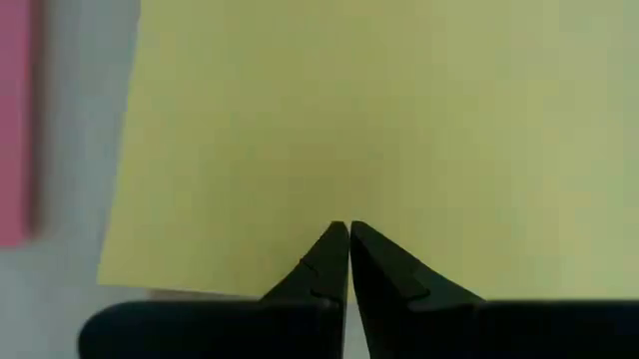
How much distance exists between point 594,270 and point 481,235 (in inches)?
2.13

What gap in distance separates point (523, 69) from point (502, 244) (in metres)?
0.076

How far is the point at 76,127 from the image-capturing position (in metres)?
0.110

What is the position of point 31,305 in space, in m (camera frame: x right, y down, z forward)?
(-0.095, 0.040, 0.105)

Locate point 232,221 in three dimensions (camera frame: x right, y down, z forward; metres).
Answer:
(-0.033, 0.014, 0.119)

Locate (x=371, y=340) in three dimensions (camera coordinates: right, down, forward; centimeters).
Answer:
(1.2, 3.9, 7.9)

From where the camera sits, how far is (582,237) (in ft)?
0.450

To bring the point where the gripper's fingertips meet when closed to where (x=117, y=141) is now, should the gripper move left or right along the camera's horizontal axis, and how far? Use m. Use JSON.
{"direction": "left", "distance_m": 0.083}

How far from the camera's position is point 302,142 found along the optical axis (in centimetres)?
12.4

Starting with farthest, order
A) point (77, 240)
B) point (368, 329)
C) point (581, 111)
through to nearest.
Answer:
point (581, 111)
point (77, 240)
point (368, 329)

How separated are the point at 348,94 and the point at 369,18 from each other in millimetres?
34

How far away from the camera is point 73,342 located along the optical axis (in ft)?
0.355

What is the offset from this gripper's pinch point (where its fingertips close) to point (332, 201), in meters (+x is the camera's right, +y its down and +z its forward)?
(-0.006, -0.012, 0.015)

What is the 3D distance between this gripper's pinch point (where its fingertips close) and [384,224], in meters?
0.023

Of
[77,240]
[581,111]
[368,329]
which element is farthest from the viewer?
[581,111]

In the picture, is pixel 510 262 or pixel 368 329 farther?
pixel 510 262

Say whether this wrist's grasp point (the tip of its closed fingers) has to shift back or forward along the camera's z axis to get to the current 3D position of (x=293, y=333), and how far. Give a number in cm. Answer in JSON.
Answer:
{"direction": "back", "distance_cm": 7.5}

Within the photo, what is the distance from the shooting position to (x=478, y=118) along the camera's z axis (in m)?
0.134

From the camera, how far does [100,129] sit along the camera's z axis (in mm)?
112

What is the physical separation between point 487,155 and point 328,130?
67mm

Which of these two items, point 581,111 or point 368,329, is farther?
point 581,111

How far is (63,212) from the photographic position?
0.356 ft

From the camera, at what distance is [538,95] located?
13.8cm

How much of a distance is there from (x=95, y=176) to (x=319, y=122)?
0.269 feet

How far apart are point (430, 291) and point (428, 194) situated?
7.4cm

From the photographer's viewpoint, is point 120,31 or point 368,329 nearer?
point 368,329

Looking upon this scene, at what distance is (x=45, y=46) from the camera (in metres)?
0.110
